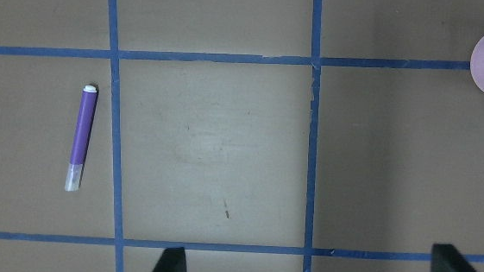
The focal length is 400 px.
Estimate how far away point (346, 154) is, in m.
0.484
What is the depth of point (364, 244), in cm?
50.0
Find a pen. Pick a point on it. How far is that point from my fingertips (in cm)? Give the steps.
Where the fingertips would meet: at (306, 254), depth ≈ 16.0 cm
Pen: at (87, 106), depth ≈ 47.5 cm
Ahead = object depth - fingertip depth = 47.5 - 16.0 = 31.5 cm
Right of the fingertips ≈ -23.5 cm
Down from the fingertips ≈ -6.2 cm
Total distance = √(ahead² + right² + down²) = √(31.5² + (-23.5)² + (-6.2)²) = 39.8 cm
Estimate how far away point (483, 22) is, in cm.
45.7
